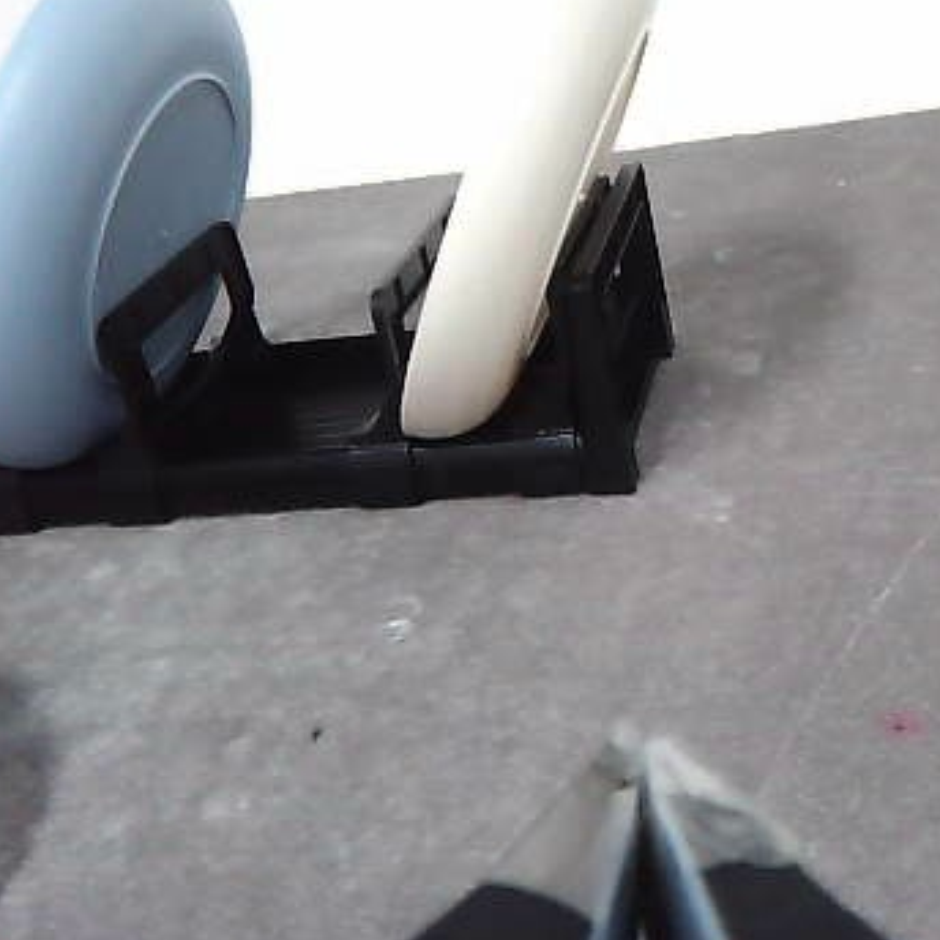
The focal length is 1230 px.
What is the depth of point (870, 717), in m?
0.314
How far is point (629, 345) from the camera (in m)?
0.455
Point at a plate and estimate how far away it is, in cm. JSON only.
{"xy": [110, 146], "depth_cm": 38.2}
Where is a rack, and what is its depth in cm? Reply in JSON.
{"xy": [269, 427], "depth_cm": 49.9}
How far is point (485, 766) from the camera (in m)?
0.325
